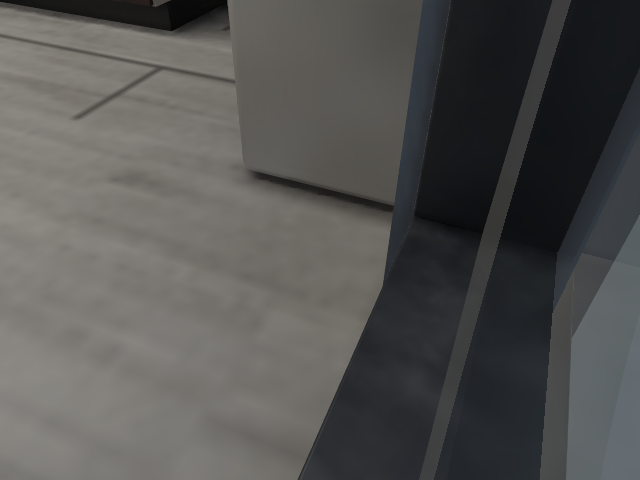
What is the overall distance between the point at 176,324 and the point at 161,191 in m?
0.302

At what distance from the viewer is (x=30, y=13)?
5.108ft

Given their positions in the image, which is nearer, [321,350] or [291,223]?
[321,350]

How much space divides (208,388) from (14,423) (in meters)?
0.203

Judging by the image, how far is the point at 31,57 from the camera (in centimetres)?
129.1

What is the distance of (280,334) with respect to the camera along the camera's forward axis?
0.629 m

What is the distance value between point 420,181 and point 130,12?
1458 millimetres

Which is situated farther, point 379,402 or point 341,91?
point 341,91

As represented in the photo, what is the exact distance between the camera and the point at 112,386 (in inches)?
22.41

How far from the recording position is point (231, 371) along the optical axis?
0.587 m

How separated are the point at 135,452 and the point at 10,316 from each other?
0.274 metres

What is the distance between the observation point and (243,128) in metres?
0.826

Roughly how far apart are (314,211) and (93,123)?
54.0cm

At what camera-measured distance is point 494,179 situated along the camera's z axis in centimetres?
28.9

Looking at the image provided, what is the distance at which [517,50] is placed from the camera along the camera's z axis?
24.3 cm

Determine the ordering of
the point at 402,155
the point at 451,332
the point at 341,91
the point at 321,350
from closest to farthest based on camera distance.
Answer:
1. the point at 451,332
2. the point at 402,155
3. the point at 321,350
4. the point at 341,91

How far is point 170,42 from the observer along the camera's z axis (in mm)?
1388

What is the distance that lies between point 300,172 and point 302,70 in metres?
0.175

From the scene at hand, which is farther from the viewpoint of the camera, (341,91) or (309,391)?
(341,91)

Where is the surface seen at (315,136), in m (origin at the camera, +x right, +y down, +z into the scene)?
(-0.007, -0.161, 0.779)

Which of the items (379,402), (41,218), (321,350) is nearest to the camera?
(379,402)

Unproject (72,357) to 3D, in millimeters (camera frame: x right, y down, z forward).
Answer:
(-295, 140, 598)

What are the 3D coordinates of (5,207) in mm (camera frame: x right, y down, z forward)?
(-511, -53, 815)
